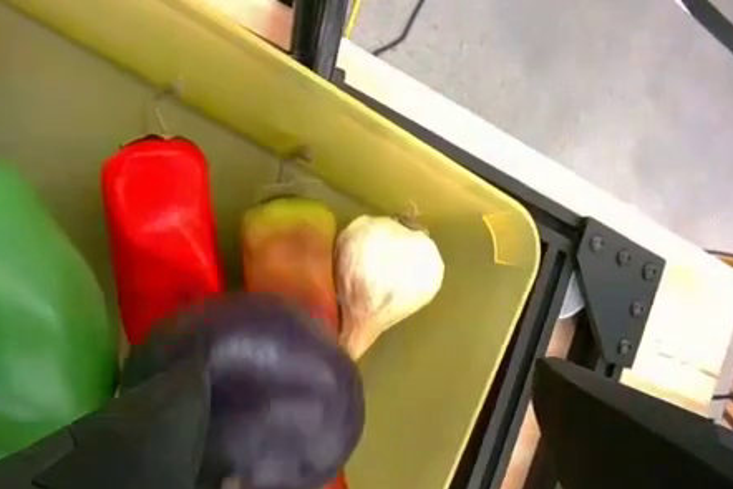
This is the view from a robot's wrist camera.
Q1. If each half of the frame held a separate inventory, which half's inventory, left or right, would contain the red pepper @ (160, 214)?
A1. left

Q2. Trimming the picture strip by strip from its bottom, does the garlic bulb @ (387, 274) survive longer than the purple eggplant @ (264, 406)?
A2. yes

Q3. Which side of the garlic bulb @ (387, 274) is the inner side, facing the red pepper @ (160, 214), in the image, left or right?
A3. left

Q4. If x-coordinates increased from the right edge toward the left edge, would the purple eggplant @ (264, 406) have a higher x-coordinate than the garlic bulb @ (387, 274)?
A4. yes

